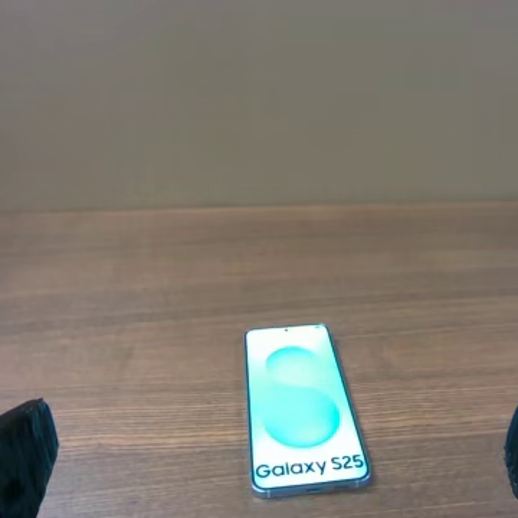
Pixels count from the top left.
**Is the separation between the phone at pixel (x=308, y=455) and the tool tip below 45 cm? (yes/no)**
Yes

